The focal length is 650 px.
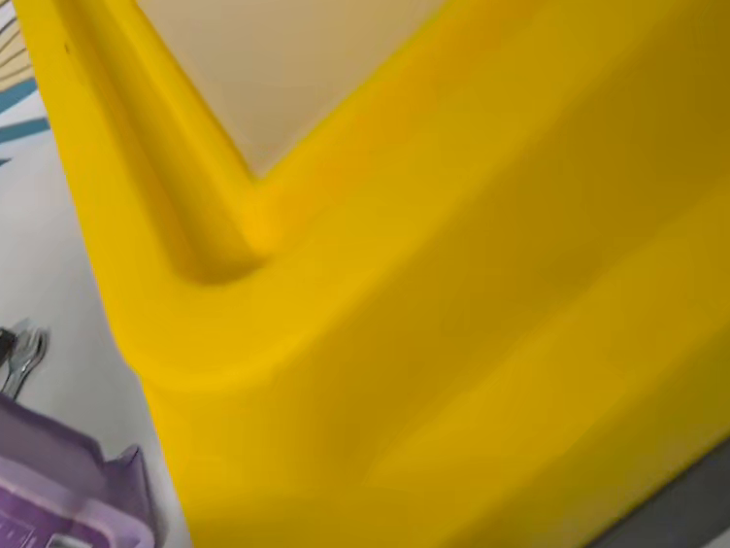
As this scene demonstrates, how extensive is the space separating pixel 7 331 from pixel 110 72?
1.130 feet

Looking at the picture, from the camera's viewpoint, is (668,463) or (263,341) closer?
(263,341)

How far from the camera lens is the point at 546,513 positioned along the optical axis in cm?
9.4

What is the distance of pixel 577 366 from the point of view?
83 millimetres

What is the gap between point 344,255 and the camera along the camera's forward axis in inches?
2.75

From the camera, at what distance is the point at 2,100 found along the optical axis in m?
0.505

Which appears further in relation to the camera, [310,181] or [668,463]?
[668,463]

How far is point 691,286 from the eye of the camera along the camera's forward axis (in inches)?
3.25

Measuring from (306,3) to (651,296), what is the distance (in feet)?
0.192

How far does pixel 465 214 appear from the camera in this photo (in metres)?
0.068

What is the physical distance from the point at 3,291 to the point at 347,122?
453 millimetres

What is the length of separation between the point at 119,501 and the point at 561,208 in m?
0.268

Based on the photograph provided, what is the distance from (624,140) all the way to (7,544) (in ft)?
0.862

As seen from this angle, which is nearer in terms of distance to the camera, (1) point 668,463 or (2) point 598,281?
(2) point 598,281

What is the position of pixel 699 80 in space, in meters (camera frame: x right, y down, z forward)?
(0.031, -0.017, 0.071)

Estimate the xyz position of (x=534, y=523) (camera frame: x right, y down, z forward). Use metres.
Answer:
(0.021, 0.031, 0.094)

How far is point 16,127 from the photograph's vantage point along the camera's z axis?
0.528 meters

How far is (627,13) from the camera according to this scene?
0.067m

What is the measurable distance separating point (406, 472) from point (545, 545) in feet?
0.094

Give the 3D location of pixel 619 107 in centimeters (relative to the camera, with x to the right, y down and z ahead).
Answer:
(2.3, -1.5, 6.8)

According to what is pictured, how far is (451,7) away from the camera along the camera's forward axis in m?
0.078
